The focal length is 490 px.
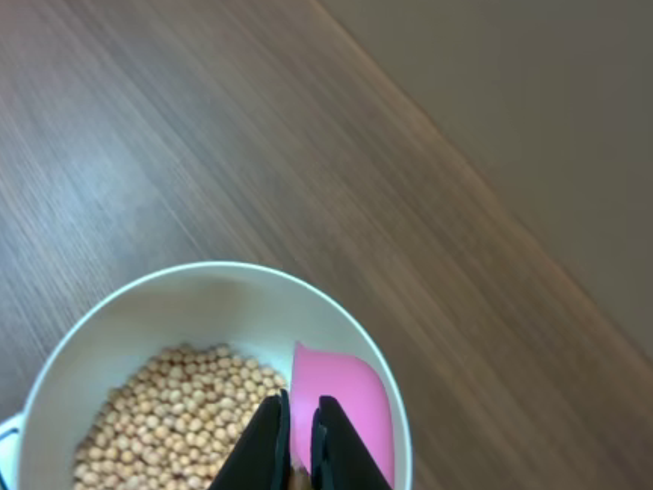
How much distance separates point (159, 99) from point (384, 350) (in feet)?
0.920

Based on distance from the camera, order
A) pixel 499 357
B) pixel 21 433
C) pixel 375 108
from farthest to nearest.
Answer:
pixel 375 108, pixel 499 357, pixel 21 433

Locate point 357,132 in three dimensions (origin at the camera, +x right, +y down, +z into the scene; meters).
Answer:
(0.029, -0.107, 0.465)

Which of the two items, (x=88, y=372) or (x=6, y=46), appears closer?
(x=88, y=372)

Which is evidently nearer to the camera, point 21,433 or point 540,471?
point 21,433

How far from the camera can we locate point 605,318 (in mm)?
445

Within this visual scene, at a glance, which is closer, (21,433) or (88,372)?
(21,433)

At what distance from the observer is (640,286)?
41.4 cm

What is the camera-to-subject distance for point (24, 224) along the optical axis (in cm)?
32.7

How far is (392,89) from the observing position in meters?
0.508

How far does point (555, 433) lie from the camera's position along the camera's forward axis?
1.232ft

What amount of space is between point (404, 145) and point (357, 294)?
170mm

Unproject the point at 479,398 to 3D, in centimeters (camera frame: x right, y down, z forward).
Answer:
(11.4, 11.4, 37.1)

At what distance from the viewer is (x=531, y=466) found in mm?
357

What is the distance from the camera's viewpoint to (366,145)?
1.508ft

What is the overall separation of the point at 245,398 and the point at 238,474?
216 mm

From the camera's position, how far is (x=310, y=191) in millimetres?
415

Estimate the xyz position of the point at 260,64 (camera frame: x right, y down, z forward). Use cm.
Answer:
(-6.4, -17.6, 47.1)

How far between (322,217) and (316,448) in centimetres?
33.7

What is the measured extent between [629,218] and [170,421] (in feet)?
1.211

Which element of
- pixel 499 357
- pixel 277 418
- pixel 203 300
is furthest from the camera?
pixel 499 357

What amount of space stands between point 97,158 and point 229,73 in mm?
152

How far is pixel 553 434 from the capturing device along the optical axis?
0.375m
